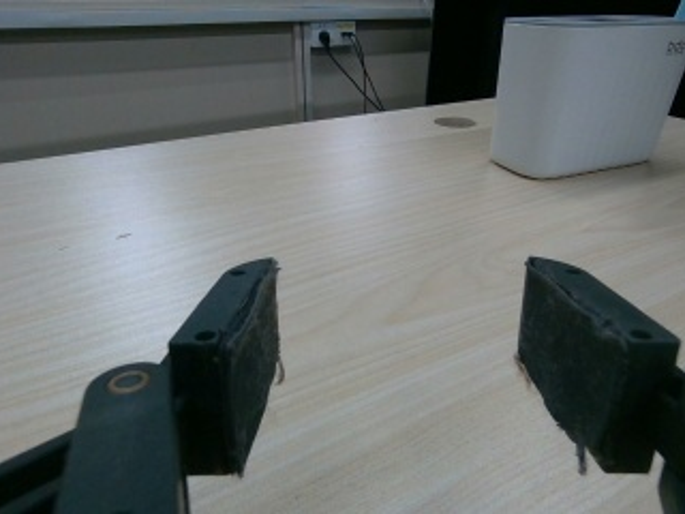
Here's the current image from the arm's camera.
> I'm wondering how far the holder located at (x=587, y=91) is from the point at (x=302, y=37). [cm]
About 144.5 centimetres, straight-line.
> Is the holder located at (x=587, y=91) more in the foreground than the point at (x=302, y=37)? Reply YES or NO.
YES
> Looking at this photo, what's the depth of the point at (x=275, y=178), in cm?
That's 36.8 centimetres.
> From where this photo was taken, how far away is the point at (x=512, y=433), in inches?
Roughly 6.1 inches from the viewpoint.
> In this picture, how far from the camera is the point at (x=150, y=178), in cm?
Estimated at 36.9 centimetres.
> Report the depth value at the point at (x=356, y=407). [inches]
The camera is 6.5 inches from the point at (x=356, y=407).
